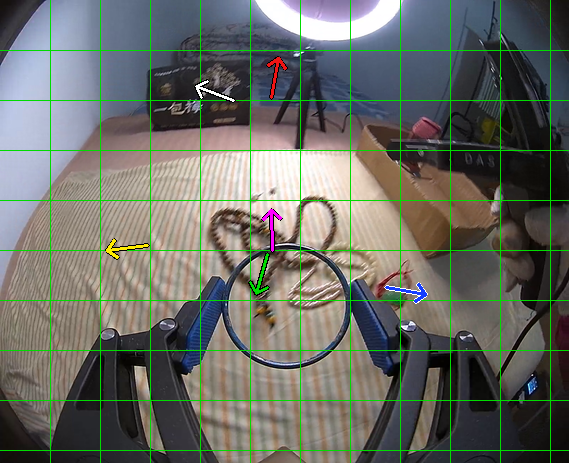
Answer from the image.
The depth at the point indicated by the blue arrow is 21.1 cm.
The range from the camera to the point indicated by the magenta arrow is 27.5 cm.
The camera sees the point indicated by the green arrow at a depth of 19.6 cm.
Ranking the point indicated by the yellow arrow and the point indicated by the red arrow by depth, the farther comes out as the point indicated by the red arrow.
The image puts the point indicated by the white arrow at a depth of 36.8 cm.
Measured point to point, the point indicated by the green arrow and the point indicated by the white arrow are 42.6 cm apart.
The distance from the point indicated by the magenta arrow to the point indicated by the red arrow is 104.5 cm.
